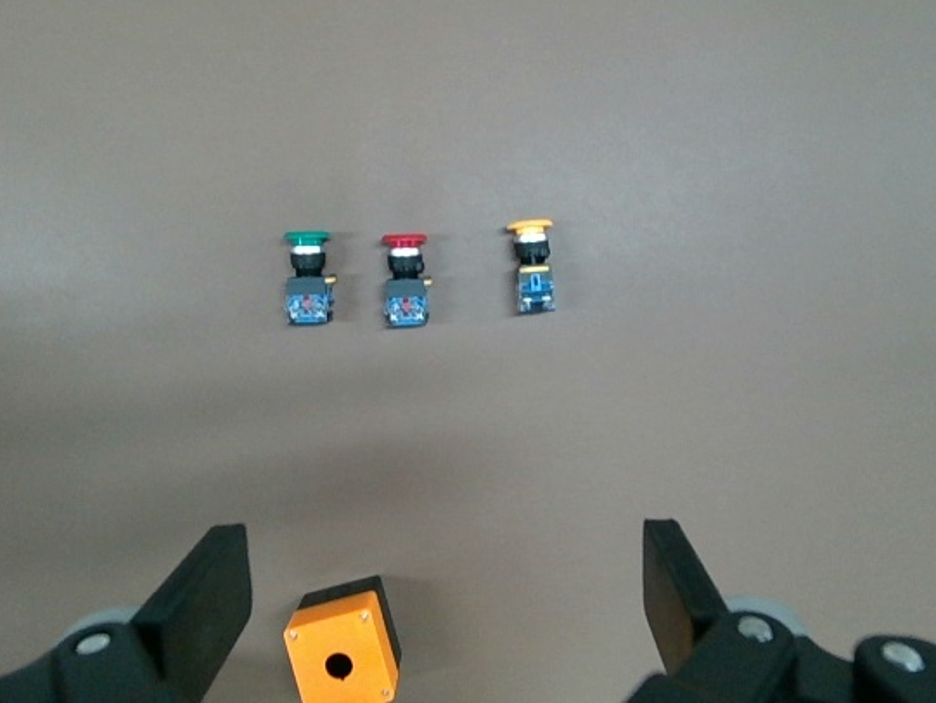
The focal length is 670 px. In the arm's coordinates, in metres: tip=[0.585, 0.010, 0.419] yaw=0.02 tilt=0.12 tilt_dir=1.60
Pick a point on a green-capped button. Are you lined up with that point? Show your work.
Green-capped button: at (308, 279)
Going straight down, the gripper lands at: (474, 358)
Offset right in the picture ≈ -0.136 m
Offset up in the picture ≈ 0.071 m
Picture right, in the arm's axes = (cos(yaw), sin(yaw)) = (cos(0.02), sin(0.02)) = (1.000, 0.020)
Picture up, in the arm's axes = (-sin(yaw), cos(yaw)) = (-0.020, 1.000)
Move = offset right · picture right + offset up · picture up = -0.136 · (1.000, 0.020) + 0.071 · (-0.020, 1.000) = (-0.137, 0.068) m
Target = tip + move = (0.585, 0.010) + (-0.137, 0.068) = (0.448, 0.078) m
Length of the move = √((-0.137)² + 0.068²) = 0.153 m
Lined up (within 0.02 m)? 0.153 ≥ 0.02, so no
